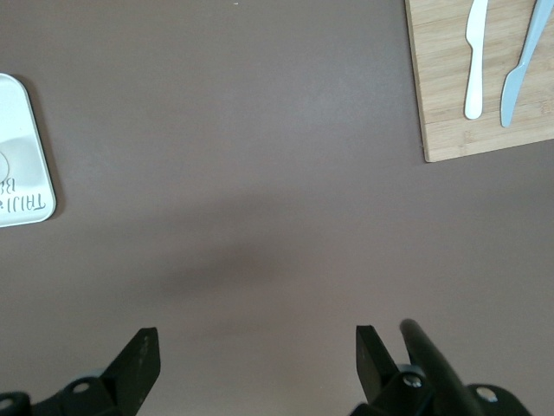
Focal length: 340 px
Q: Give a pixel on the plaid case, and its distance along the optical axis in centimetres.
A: No plaid case in this image
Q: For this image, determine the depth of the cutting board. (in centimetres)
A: 46.7 cm
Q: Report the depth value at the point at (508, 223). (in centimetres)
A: 50.3 cm
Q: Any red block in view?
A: No
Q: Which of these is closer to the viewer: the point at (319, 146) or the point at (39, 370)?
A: The point at (319, 146)
